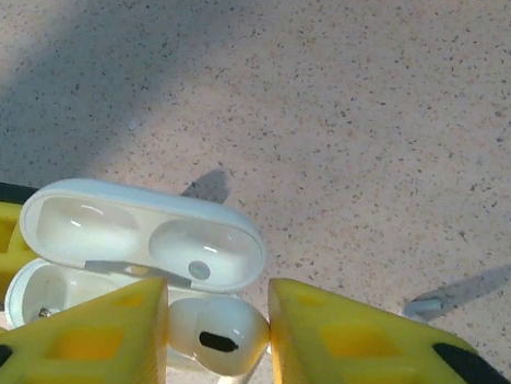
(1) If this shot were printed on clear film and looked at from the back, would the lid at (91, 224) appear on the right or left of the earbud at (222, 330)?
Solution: right
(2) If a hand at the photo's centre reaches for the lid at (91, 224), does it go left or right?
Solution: left
